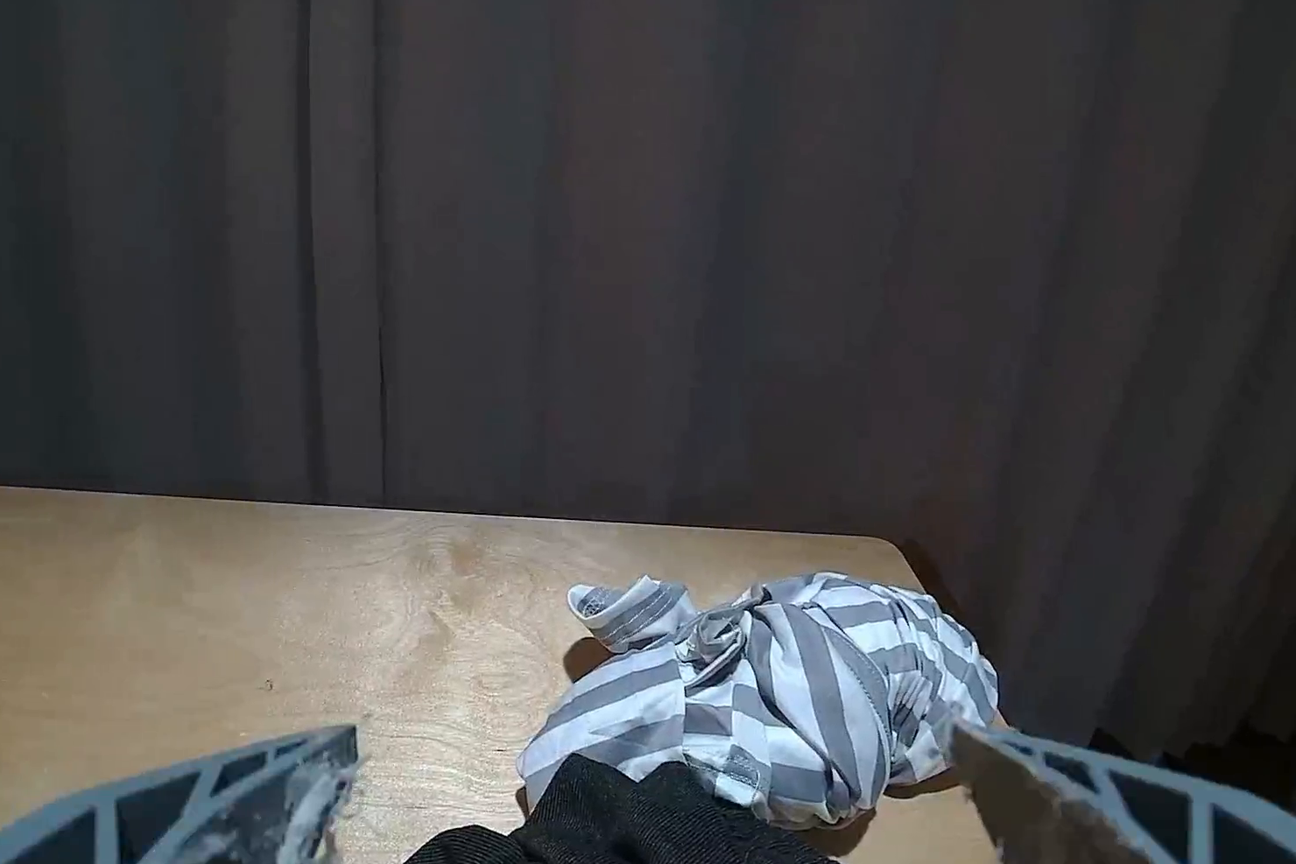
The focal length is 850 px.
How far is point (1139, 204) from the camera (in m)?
1.064
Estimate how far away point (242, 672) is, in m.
0.443
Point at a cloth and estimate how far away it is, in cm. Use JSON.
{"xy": [808, 692], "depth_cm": 37.8}
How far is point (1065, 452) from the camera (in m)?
1.235
